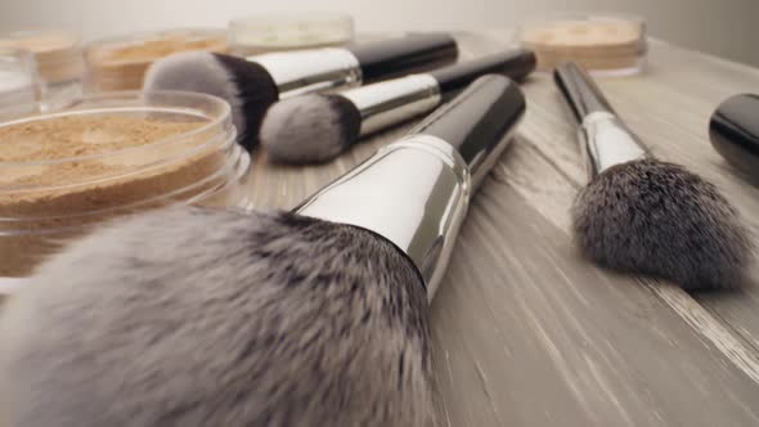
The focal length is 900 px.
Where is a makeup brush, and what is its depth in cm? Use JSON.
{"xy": [295, 72], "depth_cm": 36.6}
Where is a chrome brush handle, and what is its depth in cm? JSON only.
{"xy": [426, 176], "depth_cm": 25.6}
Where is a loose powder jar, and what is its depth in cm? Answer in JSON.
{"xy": [142, 54], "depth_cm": 41.0}
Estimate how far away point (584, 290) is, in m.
0.254
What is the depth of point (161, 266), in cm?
20.2
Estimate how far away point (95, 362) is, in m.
0.191
